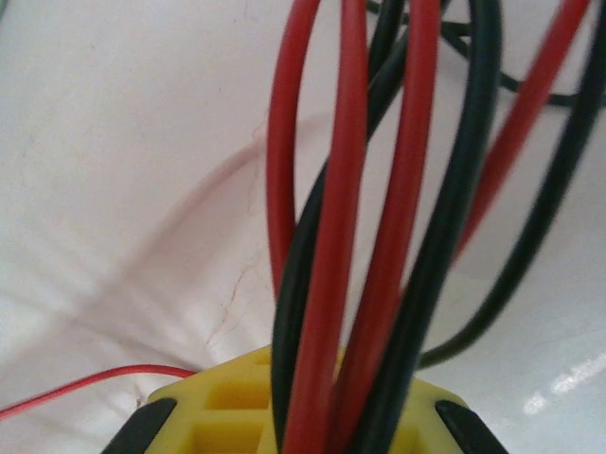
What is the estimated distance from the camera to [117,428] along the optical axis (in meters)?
0.162

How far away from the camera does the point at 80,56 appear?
0.164 metres

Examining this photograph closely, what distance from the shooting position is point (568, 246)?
0.102 meters

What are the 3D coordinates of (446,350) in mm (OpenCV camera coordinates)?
(45, 38, 114)

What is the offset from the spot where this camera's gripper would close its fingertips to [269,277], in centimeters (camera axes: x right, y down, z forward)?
(-1.3, -1.5, 4.0)

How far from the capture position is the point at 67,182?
16.9 centimetres

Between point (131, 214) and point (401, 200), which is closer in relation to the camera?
point (401, 200)

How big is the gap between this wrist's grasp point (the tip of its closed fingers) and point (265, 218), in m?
0.056

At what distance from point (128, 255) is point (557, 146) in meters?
0.157

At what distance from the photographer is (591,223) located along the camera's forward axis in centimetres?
10.0

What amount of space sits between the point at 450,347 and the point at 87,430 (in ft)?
0.537

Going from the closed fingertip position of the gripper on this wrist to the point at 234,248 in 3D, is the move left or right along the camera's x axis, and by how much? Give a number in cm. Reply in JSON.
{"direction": "left", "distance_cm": 2.6}

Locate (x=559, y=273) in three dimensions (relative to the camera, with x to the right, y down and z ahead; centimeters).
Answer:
(7.2, 1.3, 10.3)

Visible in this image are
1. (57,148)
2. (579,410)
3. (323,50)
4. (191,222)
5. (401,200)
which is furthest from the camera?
(57,148)

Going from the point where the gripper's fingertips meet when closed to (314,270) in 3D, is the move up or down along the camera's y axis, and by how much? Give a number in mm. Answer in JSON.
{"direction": "up", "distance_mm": 28}

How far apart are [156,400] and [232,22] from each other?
5.08 inches

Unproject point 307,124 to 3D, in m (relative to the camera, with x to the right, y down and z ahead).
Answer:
(0.002, -0.035, 0.128)

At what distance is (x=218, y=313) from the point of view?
14.2cm

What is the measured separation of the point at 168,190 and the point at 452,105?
0.108 m

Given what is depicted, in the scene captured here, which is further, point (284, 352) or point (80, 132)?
point (80, 132)

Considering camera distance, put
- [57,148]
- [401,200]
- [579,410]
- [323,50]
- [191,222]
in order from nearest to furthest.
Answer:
1. [401,200]
2. [579,410]
3. [323,50]
4. [191,222]
5. [57,148]

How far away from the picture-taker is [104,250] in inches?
6.37

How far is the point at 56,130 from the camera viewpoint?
0.560 feet

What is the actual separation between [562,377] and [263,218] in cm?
10.3

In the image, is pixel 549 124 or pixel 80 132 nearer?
pixel 549 124

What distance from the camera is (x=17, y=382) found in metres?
0.185
